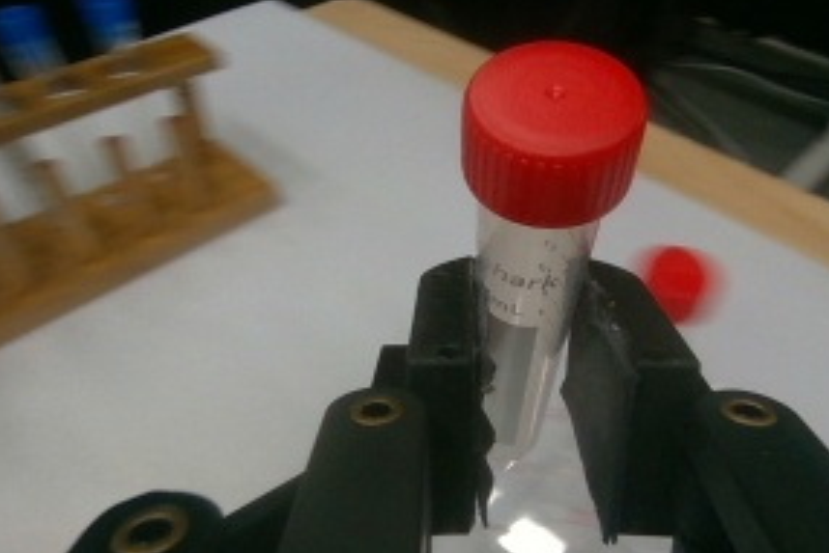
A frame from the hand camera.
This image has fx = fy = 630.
<question>camera to the red cap located at column 555, row 102 distance pls
In centimeters, please. Return JSON.</question>
<answer>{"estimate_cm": 5.9}</answer>
<question>Looking at the picture, what's the actual width of the red cap located at column 555, row 102? In centimeters, please. Return JSON.</question>
<answer>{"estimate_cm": 1.7}</answer>
<question>At what distance from the camera does the blue cap located at column 108, row 7 appear? In centimeters, please. Return JSON.</question>
<answer>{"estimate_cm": 28.6}</answer>
